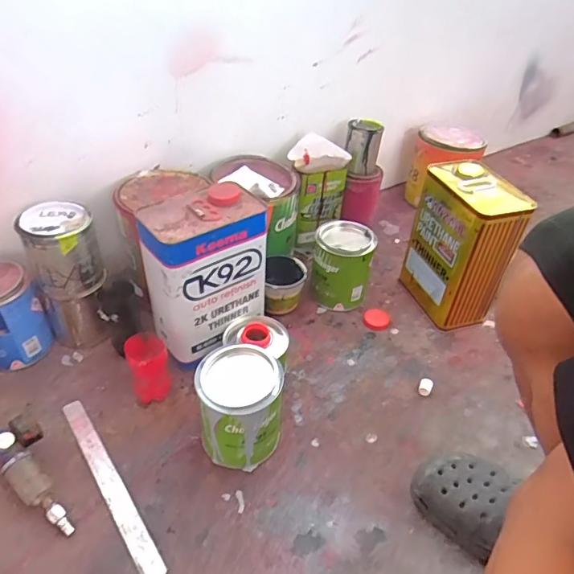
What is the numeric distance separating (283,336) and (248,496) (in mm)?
245

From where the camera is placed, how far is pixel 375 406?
722 mm

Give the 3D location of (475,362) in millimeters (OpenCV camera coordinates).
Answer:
(322, 128, 803)

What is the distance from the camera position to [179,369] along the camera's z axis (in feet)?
2.46

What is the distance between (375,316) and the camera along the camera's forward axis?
85.2 cm

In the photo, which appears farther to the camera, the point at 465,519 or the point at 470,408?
the point at 470,408

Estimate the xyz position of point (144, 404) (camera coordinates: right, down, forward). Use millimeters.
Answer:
(-213, 176, 703)

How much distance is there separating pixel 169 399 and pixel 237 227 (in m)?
0.28

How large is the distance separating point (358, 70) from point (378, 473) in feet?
2.94

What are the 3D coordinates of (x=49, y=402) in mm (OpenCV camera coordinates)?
(-354, 172, 701)

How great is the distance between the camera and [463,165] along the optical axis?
0.80 m

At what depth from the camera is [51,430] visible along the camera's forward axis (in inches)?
26.42

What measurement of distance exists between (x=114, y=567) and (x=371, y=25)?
3.083 ft

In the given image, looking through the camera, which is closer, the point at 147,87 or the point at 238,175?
the point at 147,87

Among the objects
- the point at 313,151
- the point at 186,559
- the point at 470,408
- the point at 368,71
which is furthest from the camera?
the point at 368,71

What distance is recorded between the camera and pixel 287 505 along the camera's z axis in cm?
59.9

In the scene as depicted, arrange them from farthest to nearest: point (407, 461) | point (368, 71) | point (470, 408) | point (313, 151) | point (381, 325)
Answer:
point (368, 71)
point (313, 151)
point (381, 325)
point (470, 408)
point (407, 461)

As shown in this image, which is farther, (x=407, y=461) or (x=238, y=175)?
(x=238, y=175)

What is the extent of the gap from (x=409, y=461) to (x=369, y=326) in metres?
0.26

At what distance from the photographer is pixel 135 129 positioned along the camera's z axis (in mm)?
800

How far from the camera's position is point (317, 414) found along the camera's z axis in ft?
2.31

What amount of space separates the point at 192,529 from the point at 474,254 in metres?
0.56

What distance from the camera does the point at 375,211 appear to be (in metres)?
1.13
